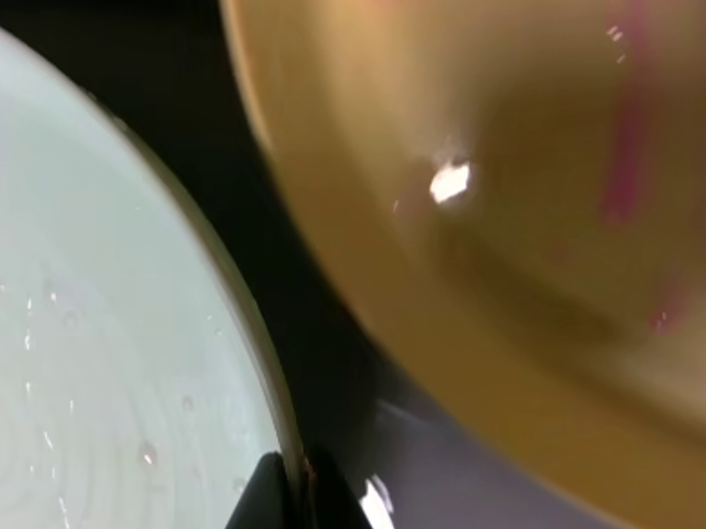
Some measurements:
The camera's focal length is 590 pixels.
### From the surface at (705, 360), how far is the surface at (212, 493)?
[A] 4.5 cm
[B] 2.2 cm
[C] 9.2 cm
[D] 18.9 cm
[C] 9.2 cm

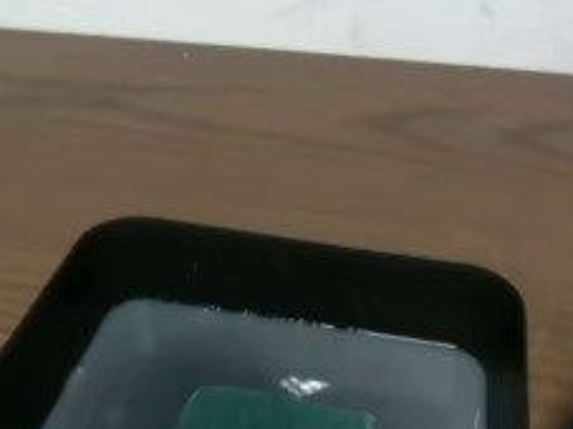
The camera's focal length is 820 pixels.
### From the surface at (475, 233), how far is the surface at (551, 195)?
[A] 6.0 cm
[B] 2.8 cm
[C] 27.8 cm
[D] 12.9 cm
[A] 6.0 cm

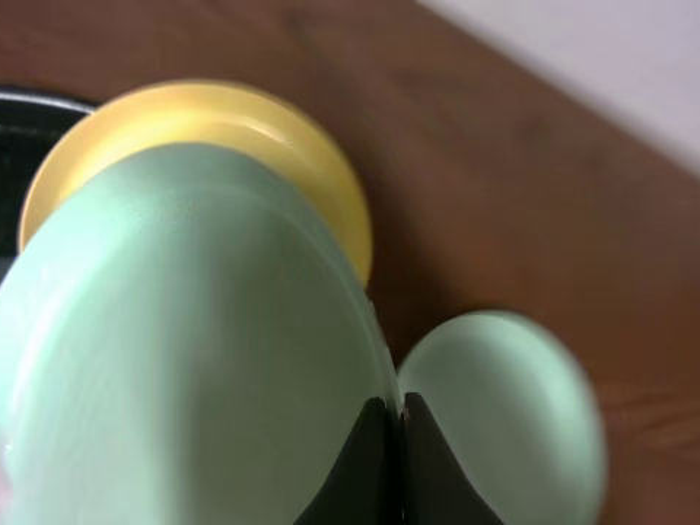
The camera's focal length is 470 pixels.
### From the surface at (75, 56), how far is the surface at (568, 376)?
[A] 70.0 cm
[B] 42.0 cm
[B] 42.0 cm

